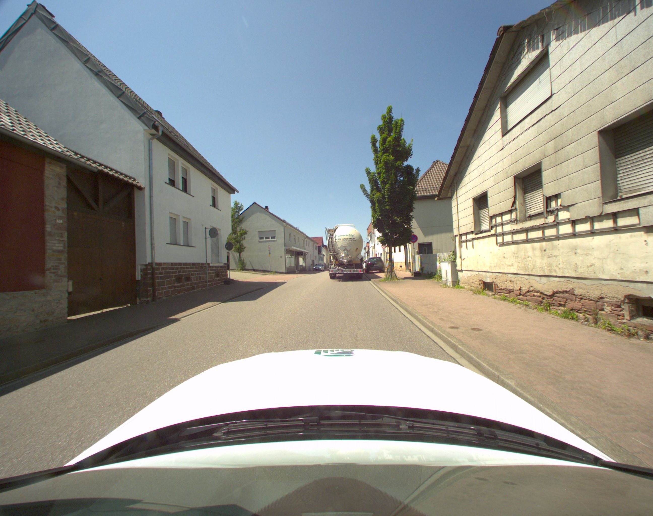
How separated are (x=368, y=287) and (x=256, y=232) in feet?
78.1

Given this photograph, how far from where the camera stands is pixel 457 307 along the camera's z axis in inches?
250

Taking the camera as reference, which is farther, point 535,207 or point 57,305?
point 57,305

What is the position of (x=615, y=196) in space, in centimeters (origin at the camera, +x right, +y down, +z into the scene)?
(468, -98, 403)

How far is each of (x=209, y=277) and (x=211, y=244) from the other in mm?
2335

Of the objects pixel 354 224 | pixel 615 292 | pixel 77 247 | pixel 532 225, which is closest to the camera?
pixel 615 292

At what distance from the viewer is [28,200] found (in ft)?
19.6

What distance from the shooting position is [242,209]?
31502 mm

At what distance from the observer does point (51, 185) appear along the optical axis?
255 inches

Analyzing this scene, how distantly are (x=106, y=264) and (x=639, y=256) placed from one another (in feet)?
43.2

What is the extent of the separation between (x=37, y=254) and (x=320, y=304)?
24.4 ft

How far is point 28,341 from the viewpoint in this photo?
16.9 feet

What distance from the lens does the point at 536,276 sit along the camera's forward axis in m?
5.69

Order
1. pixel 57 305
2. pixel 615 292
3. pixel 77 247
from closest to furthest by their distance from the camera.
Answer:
pixel 615 292, pixel 57 305, pixel 77 247

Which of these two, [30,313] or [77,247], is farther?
[77,247]

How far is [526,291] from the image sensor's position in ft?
20.0

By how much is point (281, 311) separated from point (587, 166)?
24.0ft

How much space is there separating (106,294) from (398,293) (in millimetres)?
10322

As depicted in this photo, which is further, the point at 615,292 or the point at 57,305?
the point at 57,305

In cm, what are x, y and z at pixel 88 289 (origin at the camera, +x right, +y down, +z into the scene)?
(-767, 103, 774)

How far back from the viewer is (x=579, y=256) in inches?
181

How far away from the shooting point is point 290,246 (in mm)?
32069

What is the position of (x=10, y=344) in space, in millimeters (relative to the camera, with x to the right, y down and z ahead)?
(-6516, 1754, 4963)
